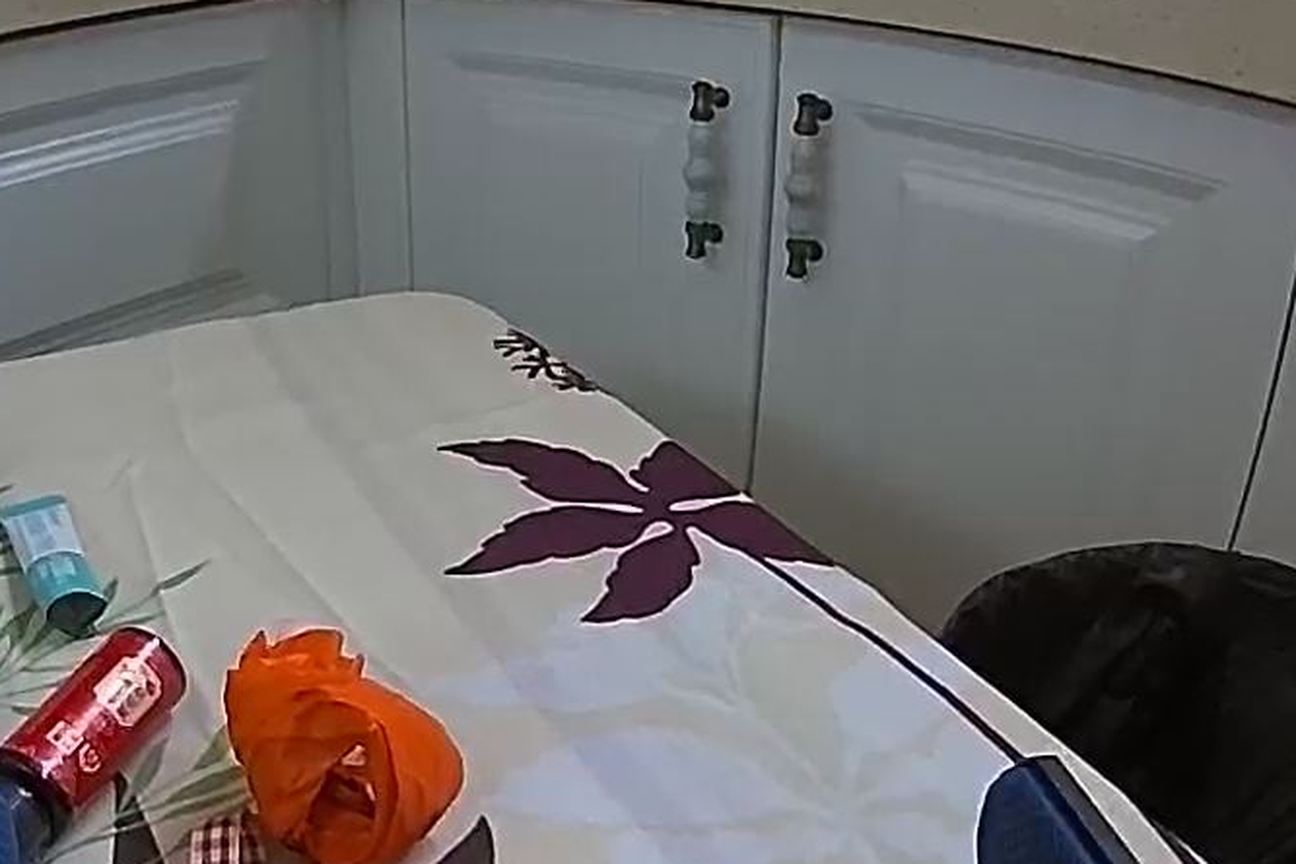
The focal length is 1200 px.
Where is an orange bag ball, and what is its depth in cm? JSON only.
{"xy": [335, 742], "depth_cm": 22.6}
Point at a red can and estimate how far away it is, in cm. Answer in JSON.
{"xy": [94, 719], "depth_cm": 25.3}
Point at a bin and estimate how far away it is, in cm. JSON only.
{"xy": [1287, 750], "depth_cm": 43.4}
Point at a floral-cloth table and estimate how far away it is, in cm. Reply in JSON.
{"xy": [671, 703], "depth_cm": 28.7}
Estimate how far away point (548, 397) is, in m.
0.45
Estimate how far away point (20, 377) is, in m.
0.48
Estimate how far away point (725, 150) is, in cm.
75.4
